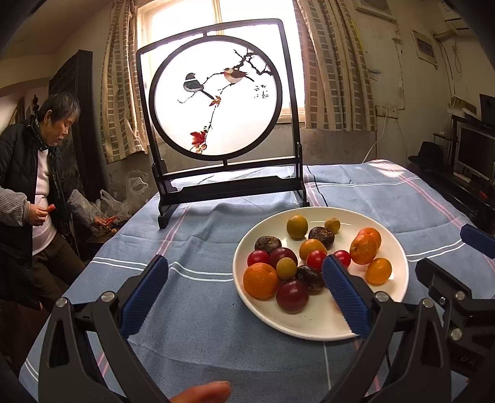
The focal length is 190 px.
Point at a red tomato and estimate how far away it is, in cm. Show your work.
Position in the image: (258, 256)
Endpoints: (247, 258), (269, 256)
Size in the image = √((269 − 247)² + (258 − 256)²) = 22 px
Actual size ≈ 3.1 cm
Depth = focal length × actual size ÷ size in the image = 190 × 3.1 ÷ 22 = 26.8 cm
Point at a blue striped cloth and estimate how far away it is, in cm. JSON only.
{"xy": [198, 335], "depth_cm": 18.3}
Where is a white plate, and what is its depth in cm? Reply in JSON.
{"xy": [320, 321], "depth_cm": 17.5}
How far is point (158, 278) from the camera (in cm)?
9.4
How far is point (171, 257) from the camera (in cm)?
31.5
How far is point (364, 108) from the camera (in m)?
0.776
